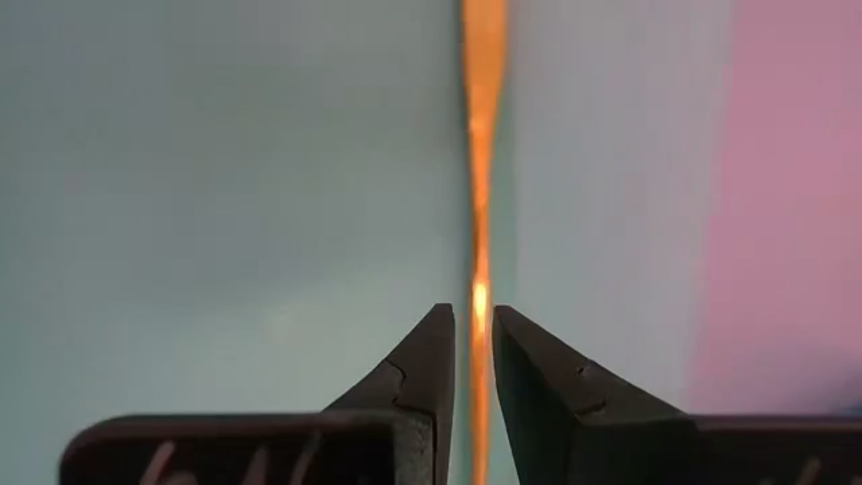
For the fingertips to be even with the thin golden utensil at (474, 202), the arm must advance 5 cm.
